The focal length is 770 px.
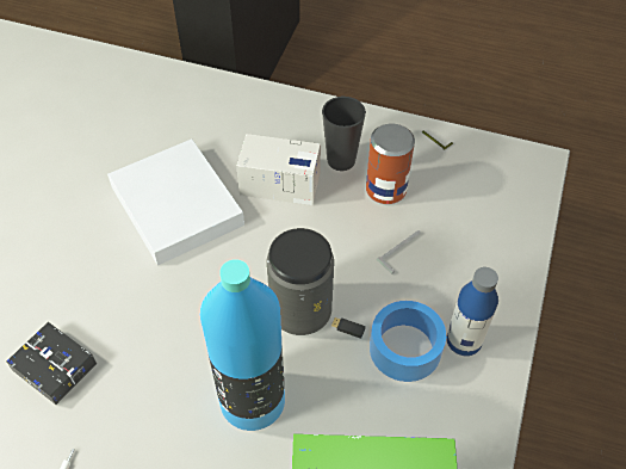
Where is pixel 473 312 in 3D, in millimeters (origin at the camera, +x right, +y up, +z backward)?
(205, -99, -981)

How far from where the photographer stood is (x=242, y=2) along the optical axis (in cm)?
196.7

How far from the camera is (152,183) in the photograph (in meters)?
1.21

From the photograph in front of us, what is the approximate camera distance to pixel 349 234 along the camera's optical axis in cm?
119.6

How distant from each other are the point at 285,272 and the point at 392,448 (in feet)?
0.95

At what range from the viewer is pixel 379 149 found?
113.9cm

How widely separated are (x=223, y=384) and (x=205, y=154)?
19.58 inches

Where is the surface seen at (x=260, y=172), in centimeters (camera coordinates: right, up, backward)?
(-8.1, 9.5, -118.6)

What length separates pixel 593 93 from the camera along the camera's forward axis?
7.691 ft

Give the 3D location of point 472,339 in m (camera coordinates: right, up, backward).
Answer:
(0.215, -0.141, -1.033)

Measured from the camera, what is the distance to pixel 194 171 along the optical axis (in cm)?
122.5

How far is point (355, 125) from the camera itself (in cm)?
118.1

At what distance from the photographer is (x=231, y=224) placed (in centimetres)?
118.5

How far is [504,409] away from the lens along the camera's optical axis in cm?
102.5
